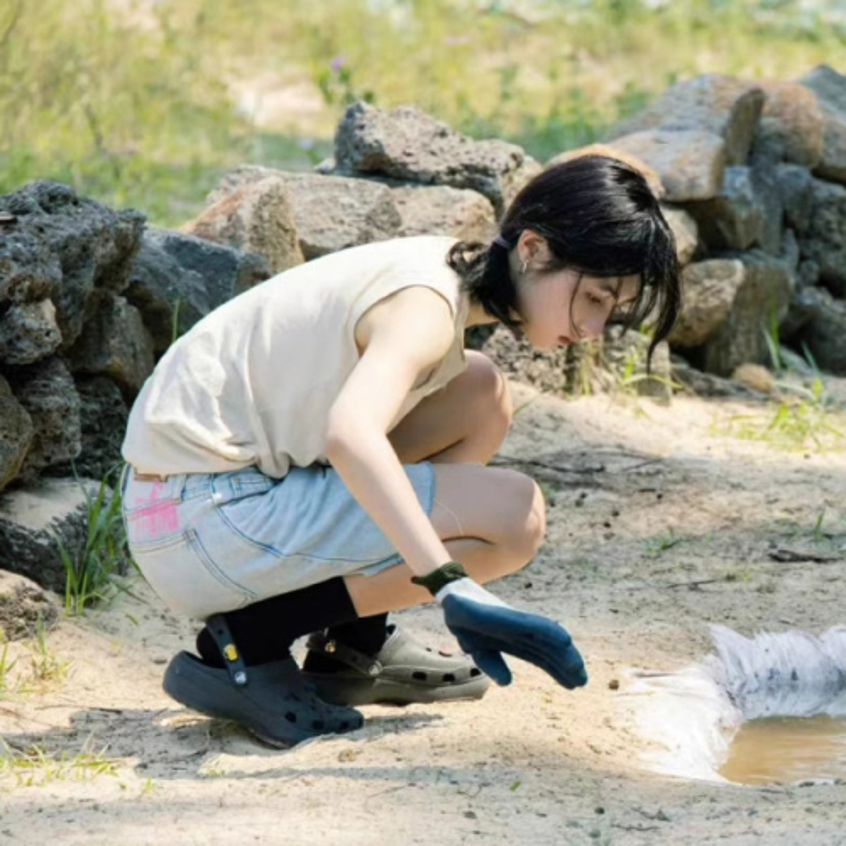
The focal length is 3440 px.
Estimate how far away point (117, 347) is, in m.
7.87
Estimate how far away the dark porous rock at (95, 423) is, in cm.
792.2
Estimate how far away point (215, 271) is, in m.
8.62
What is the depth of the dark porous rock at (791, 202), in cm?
1253.9
